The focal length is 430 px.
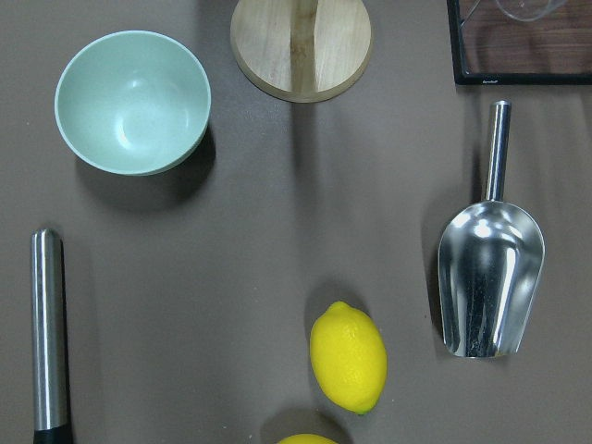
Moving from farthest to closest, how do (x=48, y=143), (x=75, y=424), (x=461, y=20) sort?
(x=461, y=20)
(x=48, y=143)
(x=75, y=424)

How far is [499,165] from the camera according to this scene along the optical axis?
39.1cm

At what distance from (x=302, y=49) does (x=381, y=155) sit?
0.14m

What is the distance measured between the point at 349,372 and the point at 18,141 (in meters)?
0.38

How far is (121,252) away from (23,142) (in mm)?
149

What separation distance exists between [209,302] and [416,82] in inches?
12.23

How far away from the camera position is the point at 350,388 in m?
0.34

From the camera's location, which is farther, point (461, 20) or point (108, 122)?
point (461, 20)

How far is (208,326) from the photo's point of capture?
15.71 inches

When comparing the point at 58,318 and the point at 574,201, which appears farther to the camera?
the point at 574,201

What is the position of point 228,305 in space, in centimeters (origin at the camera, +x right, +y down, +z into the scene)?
(-6.5, 8.0, 40.3)

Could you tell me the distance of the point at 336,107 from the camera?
0.44 metres

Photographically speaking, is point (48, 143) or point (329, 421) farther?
point (48, 143)

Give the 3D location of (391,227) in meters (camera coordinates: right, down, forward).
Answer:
(0.094, 0.006, 0.425)

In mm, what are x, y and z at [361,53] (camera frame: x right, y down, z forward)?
(67, -174, 445)

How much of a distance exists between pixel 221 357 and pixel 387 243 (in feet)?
0.63

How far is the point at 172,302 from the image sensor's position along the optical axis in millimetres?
401

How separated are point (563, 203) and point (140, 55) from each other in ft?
1.46

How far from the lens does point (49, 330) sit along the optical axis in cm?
37.2

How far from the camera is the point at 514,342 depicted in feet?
1.28

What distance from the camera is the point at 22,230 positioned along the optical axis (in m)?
0.41

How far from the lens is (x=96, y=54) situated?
0.39 meters

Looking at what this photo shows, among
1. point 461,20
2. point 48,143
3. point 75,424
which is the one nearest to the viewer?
point 75,424
